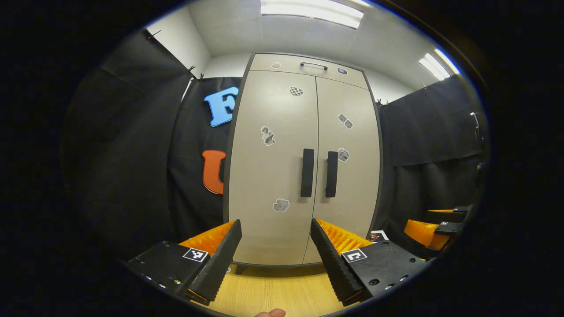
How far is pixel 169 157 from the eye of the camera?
69.4 cm

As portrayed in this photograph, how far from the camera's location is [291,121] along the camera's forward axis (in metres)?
0.399

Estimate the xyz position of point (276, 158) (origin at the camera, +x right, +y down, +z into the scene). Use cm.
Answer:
(-1.3, -0.7, 38.5)

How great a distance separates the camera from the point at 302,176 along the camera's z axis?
357 millimetres

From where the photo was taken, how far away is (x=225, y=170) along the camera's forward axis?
0.367 meters

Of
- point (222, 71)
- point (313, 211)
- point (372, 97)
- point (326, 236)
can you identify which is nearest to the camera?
point (326, 236)

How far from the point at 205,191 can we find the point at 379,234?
1.099m

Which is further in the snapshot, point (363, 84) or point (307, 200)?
point (363, 84)

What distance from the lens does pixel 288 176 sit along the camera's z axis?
383mm

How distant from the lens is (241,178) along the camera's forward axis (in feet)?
1.217

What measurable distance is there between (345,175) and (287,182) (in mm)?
185

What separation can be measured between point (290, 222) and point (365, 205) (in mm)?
271

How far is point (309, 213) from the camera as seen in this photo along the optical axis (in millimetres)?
380

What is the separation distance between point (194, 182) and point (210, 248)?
83.5 centimetres

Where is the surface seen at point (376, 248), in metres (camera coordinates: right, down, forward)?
(0.065, 0.067, 0.061)

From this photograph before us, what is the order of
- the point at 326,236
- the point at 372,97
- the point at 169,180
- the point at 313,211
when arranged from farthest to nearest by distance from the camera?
the point at 169,180
the point at 372,97
the point at 313,211
the point at 326,236

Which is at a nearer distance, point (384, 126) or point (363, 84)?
point (363, 84)

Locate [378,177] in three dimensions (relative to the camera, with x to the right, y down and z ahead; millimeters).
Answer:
(338, 67, 402)

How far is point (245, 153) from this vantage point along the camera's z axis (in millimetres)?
378

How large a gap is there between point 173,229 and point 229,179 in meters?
0.760

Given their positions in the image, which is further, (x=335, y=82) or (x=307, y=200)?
(x=335, y=82)

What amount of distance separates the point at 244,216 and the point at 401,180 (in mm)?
1219

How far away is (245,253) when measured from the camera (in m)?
0.353
